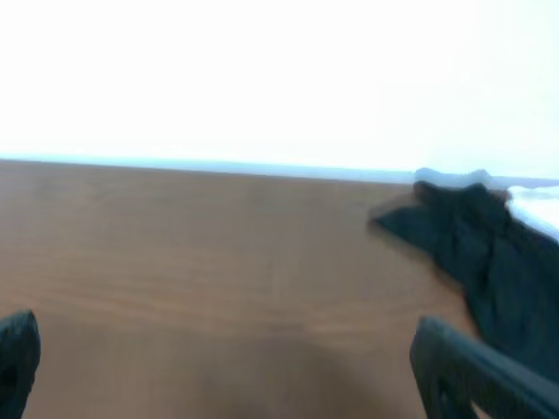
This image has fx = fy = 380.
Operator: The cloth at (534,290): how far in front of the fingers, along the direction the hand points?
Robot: Something like 243 mm.
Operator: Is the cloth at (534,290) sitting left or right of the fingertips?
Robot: Right for the cloth at (534,290).
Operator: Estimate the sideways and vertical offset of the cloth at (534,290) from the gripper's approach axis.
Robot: You'd move 313 mm to the right and 165 mm down.
